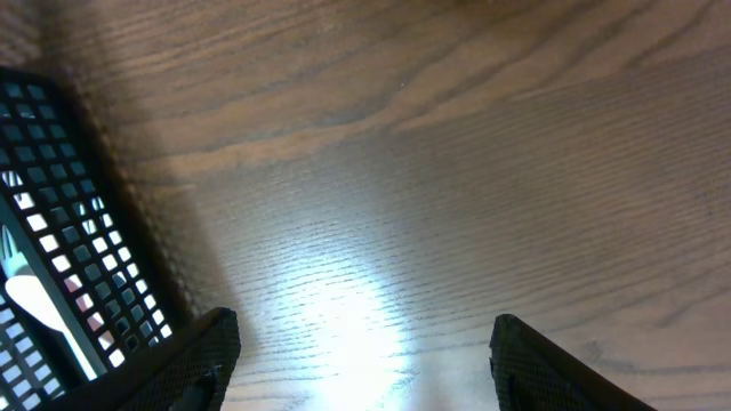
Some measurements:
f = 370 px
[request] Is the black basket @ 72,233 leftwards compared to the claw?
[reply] Yes.
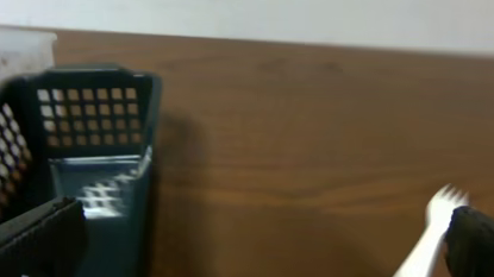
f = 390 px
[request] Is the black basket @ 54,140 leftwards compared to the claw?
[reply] Yes.
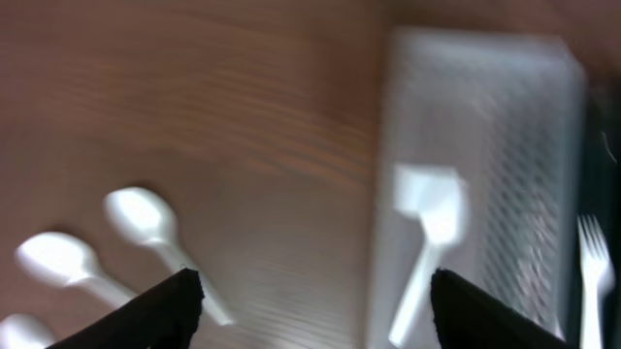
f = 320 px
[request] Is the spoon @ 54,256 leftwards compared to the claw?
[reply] Yes.
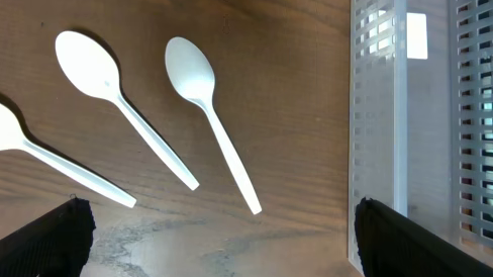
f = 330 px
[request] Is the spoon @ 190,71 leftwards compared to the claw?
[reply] Yes.
